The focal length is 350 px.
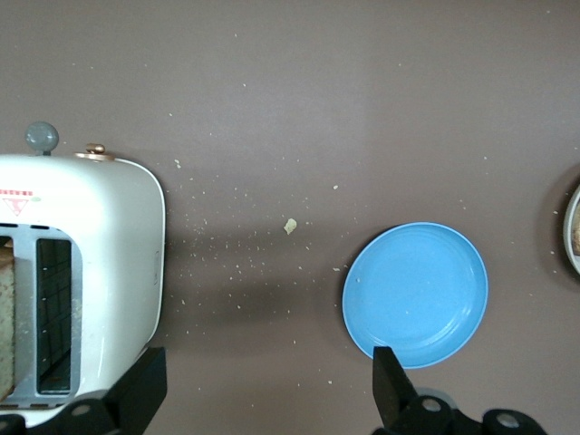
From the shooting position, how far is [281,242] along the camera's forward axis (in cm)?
44.9

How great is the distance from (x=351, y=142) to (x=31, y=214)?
33.7cm

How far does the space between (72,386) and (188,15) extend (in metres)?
0.39

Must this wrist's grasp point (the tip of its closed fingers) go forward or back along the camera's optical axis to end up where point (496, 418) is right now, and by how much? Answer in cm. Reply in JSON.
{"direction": "back", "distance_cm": 6.8}

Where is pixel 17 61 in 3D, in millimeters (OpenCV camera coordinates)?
(-306, -178, 387)

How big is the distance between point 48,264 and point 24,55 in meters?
0.26

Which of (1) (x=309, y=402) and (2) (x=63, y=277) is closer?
(2) (x=63, y=277)

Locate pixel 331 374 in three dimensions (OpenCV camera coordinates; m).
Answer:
(0.052, 0.212, 0.483)

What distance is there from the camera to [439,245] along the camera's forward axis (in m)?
0.46

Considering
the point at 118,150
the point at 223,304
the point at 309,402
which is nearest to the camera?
the point at 118,150

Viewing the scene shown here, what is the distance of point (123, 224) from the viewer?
0.963 ft

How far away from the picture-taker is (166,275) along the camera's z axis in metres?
0.44

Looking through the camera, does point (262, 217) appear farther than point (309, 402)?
No

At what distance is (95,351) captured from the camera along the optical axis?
0.28m

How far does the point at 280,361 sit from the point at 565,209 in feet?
1.47

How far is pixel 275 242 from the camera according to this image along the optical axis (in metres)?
0.45

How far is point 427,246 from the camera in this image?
18.24 inches

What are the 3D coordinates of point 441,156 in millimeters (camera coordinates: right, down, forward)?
(194, -85, 457)

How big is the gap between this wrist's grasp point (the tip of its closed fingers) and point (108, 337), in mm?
188

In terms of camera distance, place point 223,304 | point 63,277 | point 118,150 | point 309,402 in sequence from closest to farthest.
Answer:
point 63,277 < point 118,150 < point 223,304 < point 309,402

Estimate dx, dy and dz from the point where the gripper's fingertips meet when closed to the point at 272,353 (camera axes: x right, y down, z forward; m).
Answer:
(-0.018, 0.115, 0.305)

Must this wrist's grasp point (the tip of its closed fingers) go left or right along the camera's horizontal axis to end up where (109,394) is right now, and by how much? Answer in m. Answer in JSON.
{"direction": "left", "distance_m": 0.051}

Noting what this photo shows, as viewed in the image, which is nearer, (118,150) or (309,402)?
(118,150)

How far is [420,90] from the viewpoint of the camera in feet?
1.45

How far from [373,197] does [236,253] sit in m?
0.19

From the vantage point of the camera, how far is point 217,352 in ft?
1.51

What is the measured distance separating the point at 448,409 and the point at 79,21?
19.31 inches
